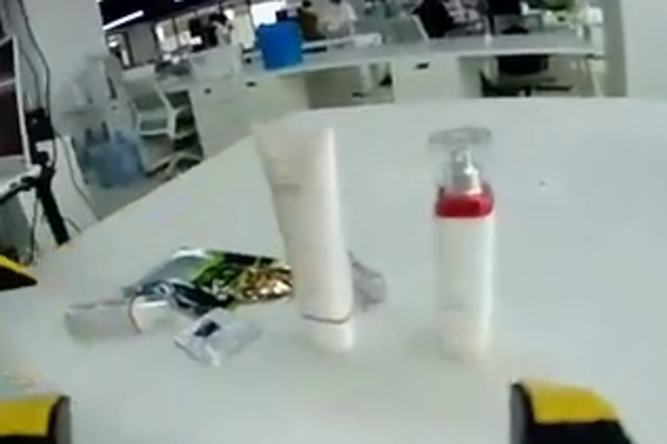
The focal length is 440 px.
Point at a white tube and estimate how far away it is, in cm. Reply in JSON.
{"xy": [299, 169], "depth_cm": 29.0}
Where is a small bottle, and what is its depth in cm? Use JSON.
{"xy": [463, 207], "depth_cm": 25.3}
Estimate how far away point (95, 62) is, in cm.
398.6
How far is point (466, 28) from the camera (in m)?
4.05
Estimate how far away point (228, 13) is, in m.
5.37
